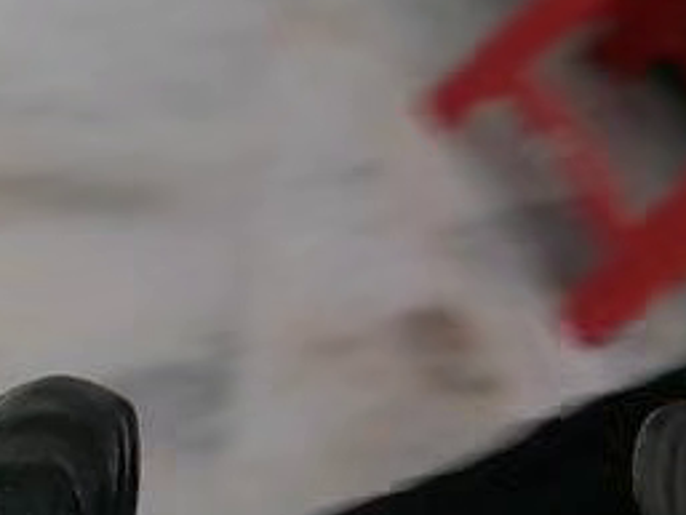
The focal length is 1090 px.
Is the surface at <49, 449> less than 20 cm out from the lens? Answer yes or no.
yes
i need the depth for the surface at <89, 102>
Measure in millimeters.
949 mm
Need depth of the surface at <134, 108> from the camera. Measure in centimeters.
97.1 cm
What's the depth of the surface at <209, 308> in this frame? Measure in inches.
35.5 in
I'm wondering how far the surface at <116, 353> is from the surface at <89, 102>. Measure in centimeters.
24.0 cm
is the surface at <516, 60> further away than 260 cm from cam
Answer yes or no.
no
